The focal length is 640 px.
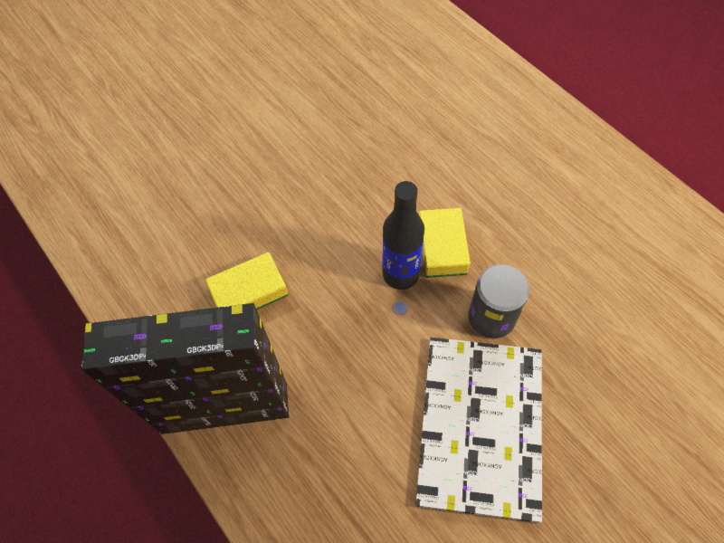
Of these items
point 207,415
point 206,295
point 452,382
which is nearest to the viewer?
point 207,415

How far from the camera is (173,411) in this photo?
2.722 feet

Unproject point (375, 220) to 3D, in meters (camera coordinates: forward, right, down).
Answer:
(1.080, 0.022, -0.087)

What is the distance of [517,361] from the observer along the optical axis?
3.089 ft

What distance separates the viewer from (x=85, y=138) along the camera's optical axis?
1.180 metres

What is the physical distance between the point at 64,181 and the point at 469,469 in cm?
84.6

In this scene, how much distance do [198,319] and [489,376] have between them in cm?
44.8

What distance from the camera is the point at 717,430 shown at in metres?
0.901

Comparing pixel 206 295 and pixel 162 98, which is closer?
pixel 206 295

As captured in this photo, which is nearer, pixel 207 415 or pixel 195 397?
pixel 195 397

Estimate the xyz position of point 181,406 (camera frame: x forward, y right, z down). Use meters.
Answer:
(0.817, -0.232, 0.174)

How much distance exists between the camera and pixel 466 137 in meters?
1.159

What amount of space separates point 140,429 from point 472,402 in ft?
3.097

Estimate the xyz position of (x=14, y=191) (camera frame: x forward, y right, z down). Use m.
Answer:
(1.127, -0.617, -0.142)

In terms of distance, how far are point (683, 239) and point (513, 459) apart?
0.480 metres

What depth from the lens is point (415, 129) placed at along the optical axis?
3.839 feet

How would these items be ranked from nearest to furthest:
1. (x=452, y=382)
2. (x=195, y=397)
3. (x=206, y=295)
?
(x=195, y=397), (x=452, y=382), (x=206, y=295)

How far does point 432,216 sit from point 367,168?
0.169 m

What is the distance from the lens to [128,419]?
1.540 m

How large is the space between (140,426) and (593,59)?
68.80 inches

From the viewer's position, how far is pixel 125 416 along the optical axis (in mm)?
1543

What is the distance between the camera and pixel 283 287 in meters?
0.987

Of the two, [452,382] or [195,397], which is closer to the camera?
[195,397]
